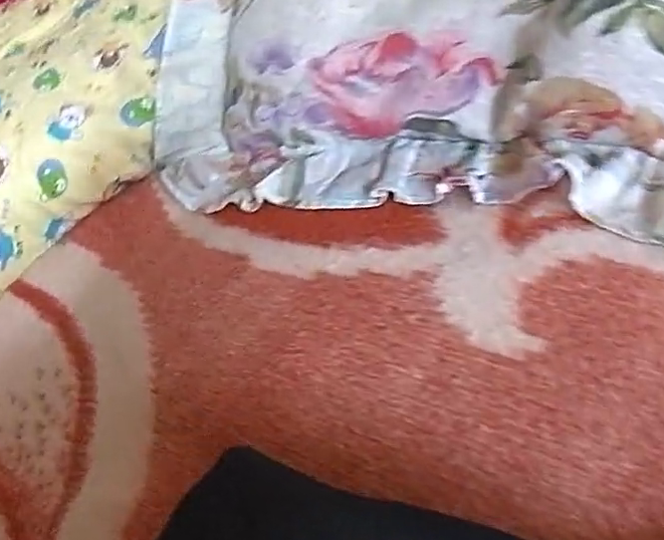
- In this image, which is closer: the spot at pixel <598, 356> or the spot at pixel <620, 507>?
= spot at pixel <620, 507>
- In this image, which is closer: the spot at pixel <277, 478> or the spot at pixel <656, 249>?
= spot at pixel <277, 478>
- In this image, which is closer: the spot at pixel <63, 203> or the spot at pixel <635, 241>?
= spot at pixel <635, 241>
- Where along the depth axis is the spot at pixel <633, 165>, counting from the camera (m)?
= 0.279
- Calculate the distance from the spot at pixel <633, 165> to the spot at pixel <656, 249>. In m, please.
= 0.051
